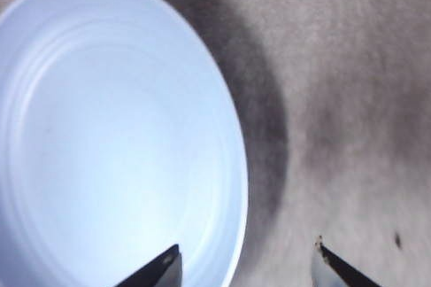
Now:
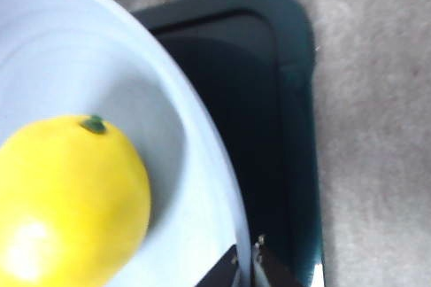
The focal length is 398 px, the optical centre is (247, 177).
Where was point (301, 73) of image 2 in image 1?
out of view
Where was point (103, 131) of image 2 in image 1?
out of view
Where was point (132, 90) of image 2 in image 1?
out of view
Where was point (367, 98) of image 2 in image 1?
out of view
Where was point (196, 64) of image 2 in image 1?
out of view
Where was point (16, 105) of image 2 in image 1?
out of view
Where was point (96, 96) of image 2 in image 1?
out of view
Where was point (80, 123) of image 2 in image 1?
out of view
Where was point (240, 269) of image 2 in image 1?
on the gripper
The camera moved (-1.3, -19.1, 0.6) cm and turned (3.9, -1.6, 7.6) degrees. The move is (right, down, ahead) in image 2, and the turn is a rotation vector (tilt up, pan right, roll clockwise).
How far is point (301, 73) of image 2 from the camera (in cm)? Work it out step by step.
Match in image 1: out of view, so can't triangulate
Depth ≈ 15.0 cm
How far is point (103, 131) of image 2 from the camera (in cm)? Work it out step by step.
Match in image 1: out of view, so can't triangulate
Depth ≈ 14.6 cm
